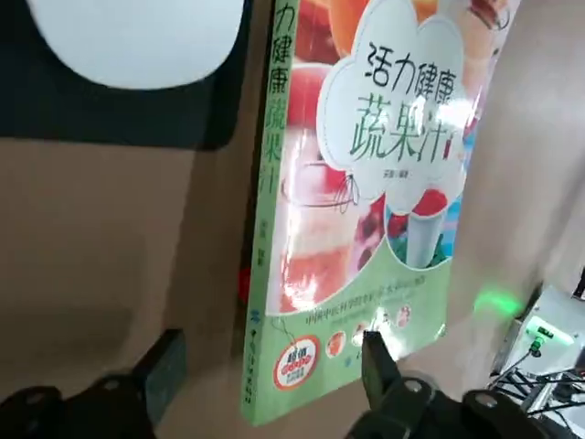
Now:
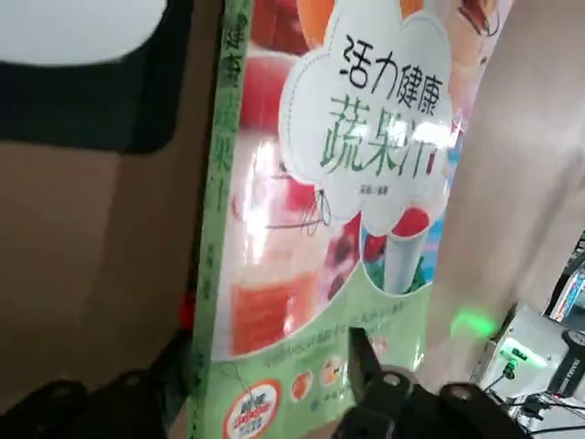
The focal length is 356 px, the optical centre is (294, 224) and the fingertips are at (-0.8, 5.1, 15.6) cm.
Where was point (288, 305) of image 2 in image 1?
[324, 273]
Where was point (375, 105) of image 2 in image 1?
[395, 100]
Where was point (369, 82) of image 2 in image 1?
[390, 81]
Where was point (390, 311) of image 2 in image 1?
[413, 283]
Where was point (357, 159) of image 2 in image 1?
[381, 147]
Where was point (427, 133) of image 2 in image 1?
[443, 122]
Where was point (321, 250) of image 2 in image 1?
[351, 226]
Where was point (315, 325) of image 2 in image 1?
[347, 291]
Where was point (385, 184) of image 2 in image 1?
[405, 168]
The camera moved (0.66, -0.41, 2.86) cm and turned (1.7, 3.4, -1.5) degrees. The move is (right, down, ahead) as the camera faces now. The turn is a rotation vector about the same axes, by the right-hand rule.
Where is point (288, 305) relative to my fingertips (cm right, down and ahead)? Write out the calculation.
Match in image 1: (324, 273)
Lens distortion: small
With the camera's turn undone = (324, 273) rotated by (-1.7, -3.4, 1.5) degrees = (301, 284)
Shift in y = 284 − 305 = -21 px
Pixels from centre = 284 − 224 = 60 px
Depth = (focal length × move down − pixels from centre × move ahead) ÷ shift = (356 × (-0.41) − 60 × 2.86) ÷ (-21) = (-145.96 − 171.6) ÷ (-21) = -317.56 ÷ (-21) = 15.1 cm
Right of the camera = (x − centre x) × depth ÷ focal length = (288 − 294) × 15.1 ÷ 356 = -0.3 cm
Down from the camera = (y − centre y) × depth ÷ focal length = (305 − 224) × 15.1 ÷ 356 = 3.4 cm
Offset = (right, down, depth) − fingertips = (-0.3, 3.4, 15.1) − (-0.8, 5.1, 15.6) = (0.5, -1.7, -0.5) cm
If I closed now, would that point be between the fingertips? maybe
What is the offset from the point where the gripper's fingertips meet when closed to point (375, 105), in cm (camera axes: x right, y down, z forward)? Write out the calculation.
Match in image 1: (395, 100)
Lens distortion: small
With the camera's turn undone = (395, 100) rotated by (-1.7, -3.4, 1.5) degrees = (375, 116)
Shift in y = 116 − 105 = 11 px
Pixels from centre = 116 − 224 = -108 px
Depth = (focal length × move down − pixels from centre × move ahead) ÷ shift = (356 × (-0.41) − (-108) × 2.86) ÷ 11 = (-145.96 − (-308.88)) ÷ 11 = 162.92 ÷ 11 = 14.8 cm
Right of the camera = (x − centre x) × depth ÷ focal length = (375 − 294) × 14.8 ÷ 356 = 3.4 cm
Down from the camera = (y − centre y) × depth ÷ focal length = (105 − 224) × 14.8 ÷ 356 = -4.9 cm
Offset = (right, down, depth) − fingertips = (3.4, -4.9, 14.8) − (-0.8, 5.1, 15.6) = (4.2, -10.0, -0.8) cm
If I closed now, would that point be between the fingertips? no
